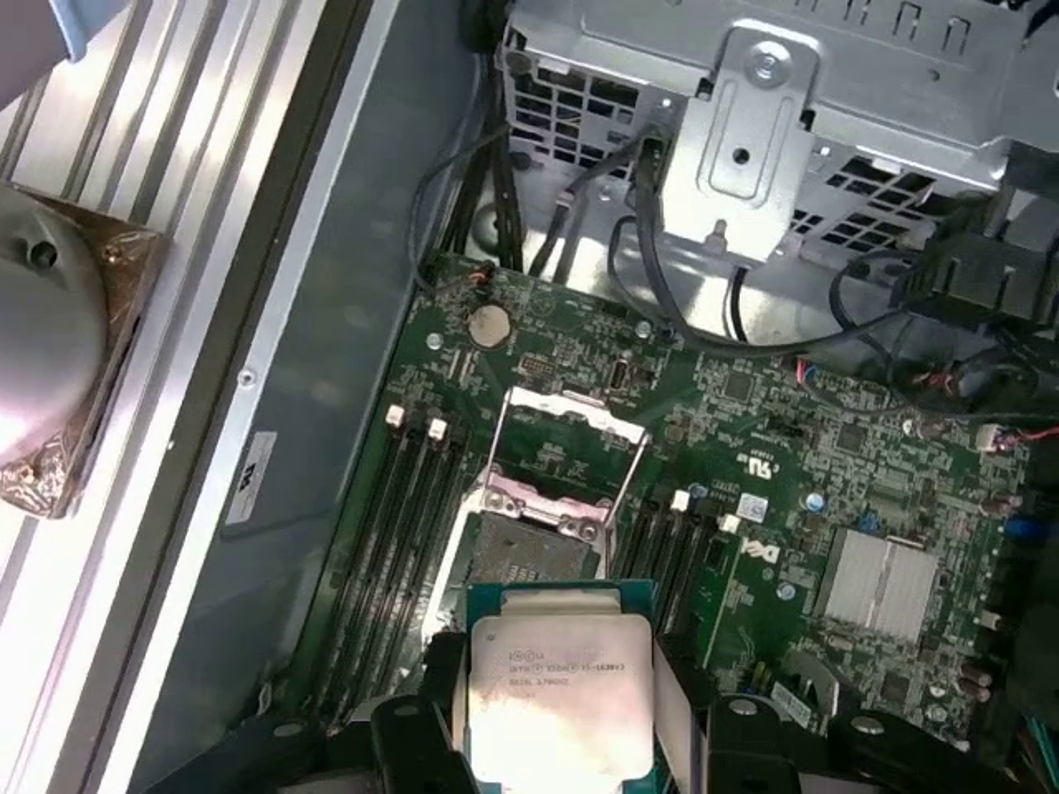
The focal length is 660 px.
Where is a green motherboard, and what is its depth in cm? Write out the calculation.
Location: (800, 528)
Edges: (353, 474), (965, 665)
Span in the image = sqrt((965 - 353)^2 + (665 - 474)^2) = 641 px
Physical span: about 30.1 cm
Distance from the camera = focal length * physical span / span in the image = 660 * 30.1 / 641 = 31.0 cm
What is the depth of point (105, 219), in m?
0.339
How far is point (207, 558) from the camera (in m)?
0.168
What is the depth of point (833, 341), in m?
0.301
